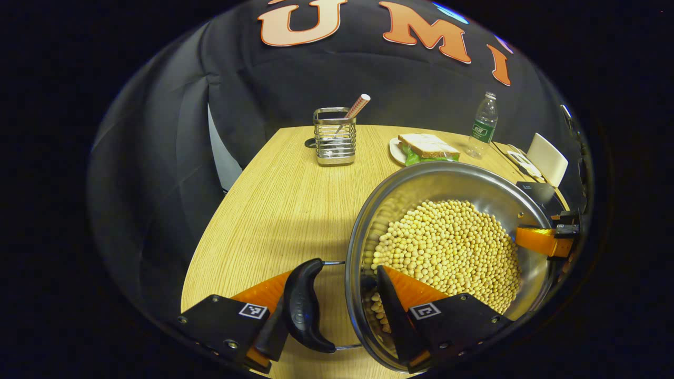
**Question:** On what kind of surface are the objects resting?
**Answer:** A light wooden tabletop.

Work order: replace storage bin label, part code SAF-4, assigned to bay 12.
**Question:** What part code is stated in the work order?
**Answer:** SAF-4

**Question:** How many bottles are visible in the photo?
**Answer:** There is one bottle visible.

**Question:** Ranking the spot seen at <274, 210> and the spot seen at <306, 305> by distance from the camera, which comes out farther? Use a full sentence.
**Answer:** Between the spot seen at <274, 210> and the spot seen at <306, 305>, the one lying at greater depth is the spot seen at <274, 210>.

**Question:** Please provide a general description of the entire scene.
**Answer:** A metal pot filled with pale yellow, bean-like pieces stands on a light wooden table, with black and orange gripper fingers in the foreground. Behind it are a metal wire holder containing utensils, a plate with a sandwich, and a clear bottle with a green label. Dark fabric with large orange letters hangs in the background.

